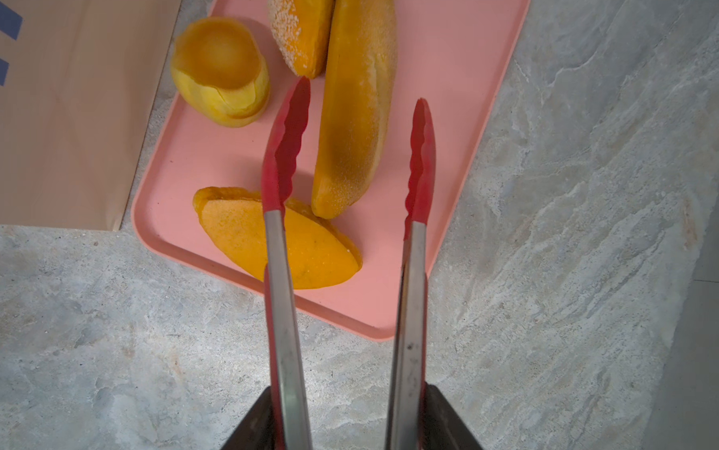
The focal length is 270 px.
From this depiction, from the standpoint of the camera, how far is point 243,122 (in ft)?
0.709

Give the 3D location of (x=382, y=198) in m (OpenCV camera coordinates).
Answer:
(0.022, -0.023, 0.269)

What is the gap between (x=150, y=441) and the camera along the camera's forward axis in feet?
0.739

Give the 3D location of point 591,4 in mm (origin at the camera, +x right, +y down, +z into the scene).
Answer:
(247, -219, 321)

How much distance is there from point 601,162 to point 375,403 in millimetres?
344

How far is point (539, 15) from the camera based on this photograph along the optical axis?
311 mm

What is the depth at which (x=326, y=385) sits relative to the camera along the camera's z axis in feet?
0.829

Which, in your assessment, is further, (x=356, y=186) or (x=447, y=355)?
(x=447, y=355)

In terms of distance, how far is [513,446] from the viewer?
0.918ft

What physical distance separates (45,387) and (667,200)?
65.6cm

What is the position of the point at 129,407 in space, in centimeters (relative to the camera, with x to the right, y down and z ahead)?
(-21.0, 15.5, 22.5)

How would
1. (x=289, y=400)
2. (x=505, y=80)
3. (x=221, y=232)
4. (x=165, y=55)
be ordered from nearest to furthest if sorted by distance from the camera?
(x=289, y=400) < (x=221, y=232) < (x=165, y=55) < (x=505, y=80)

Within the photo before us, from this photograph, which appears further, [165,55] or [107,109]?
[165,55]

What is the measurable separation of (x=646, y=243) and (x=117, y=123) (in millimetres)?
534

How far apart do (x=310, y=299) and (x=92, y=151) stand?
0.652ft

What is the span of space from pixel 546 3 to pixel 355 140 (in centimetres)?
28.0

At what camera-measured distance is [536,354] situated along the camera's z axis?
0.290 m

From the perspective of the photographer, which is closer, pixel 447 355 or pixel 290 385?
pixel 290 385

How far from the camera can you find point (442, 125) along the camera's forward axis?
11.11 inches

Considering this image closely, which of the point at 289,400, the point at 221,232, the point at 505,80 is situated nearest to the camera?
the point at 289,400

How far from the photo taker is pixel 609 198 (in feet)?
1.028

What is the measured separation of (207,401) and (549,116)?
437 mm

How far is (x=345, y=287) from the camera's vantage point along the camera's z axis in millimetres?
258
